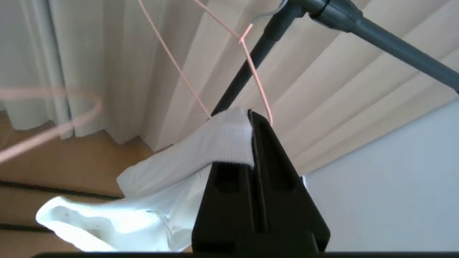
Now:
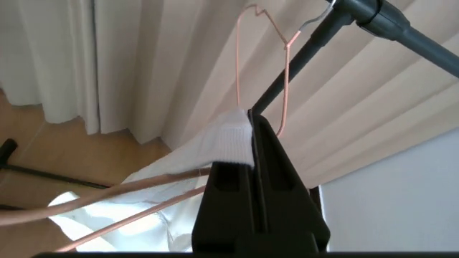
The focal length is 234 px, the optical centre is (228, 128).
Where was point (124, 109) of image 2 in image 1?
[98, 110]
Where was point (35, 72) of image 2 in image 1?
out of view
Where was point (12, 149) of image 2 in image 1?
out of view
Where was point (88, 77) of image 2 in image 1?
[53, 80]
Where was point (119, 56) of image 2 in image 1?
[84, 55]
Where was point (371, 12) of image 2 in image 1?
[322, 3]
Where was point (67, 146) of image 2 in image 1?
[39, 153]
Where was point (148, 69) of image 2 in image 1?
[117, 67]
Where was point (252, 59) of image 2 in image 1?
[224, 51]
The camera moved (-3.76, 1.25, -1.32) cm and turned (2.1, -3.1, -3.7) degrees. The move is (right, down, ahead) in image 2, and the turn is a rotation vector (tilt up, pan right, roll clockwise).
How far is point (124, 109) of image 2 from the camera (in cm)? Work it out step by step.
Same point in image 1: (98, 110)
Lens distortion: small
Without the rotation = (98, 110) rotated by (-2.1, 3.1, 3.7) degrees = (116, 111)
Shift in x = 116 - 124 = -8 px, too small to triangulate
Depth ≈ 111.6 cm
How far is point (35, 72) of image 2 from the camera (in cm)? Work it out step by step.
Same point in image 1: out of view, so can't triangulate
Depth ≈ 88.3 cm
